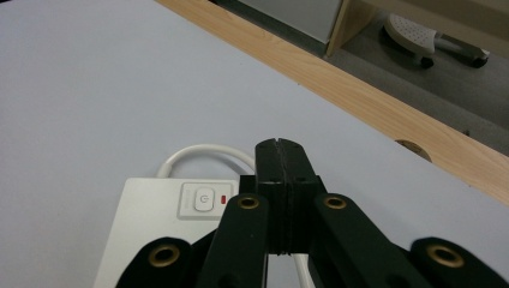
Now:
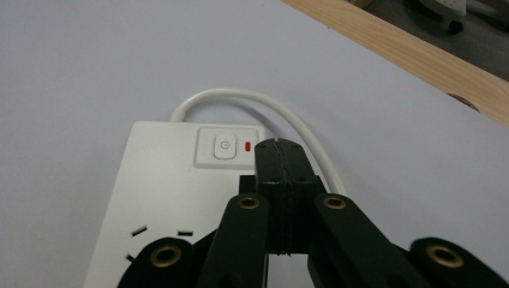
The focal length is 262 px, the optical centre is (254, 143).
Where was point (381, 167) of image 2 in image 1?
hidden
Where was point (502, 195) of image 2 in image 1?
[442, 233]
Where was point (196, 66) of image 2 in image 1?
[182, 122]
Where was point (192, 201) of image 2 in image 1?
hidden
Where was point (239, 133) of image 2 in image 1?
[216, 188]
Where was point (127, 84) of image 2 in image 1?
[121, 140]
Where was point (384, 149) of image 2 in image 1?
hidden
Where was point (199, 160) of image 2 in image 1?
[182, 212]
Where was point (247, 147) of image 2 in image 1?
[223, 200]
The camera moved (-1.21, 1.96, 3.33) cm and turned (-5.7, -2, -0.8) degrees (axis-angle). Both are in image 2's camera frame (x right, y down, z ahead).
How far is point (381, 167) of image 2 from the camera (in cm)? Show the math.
In image 1: hidden, so can't triangulate
Estimated depth ≈ 18.8 cm
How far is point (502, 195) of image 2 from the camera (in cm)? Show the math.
In image 1: (442, 233)
Lens distortion: small
Without the rotation = (442, 233) rotated by (5.7, 2, 0.8) degrees = (449, 209)
Parallax in x = 449 - 502 = -53 px
Pixels from centre = 449 - 254 = 195 px
Depth = (focal length * move right - pixels from centre * move ahead) / parallax = (262 * (-1.21) - 195 * 3.33) / (-53) = (-317.02 - 649.35) / (-53) = -966.37 / (-53) = 18.2 cm
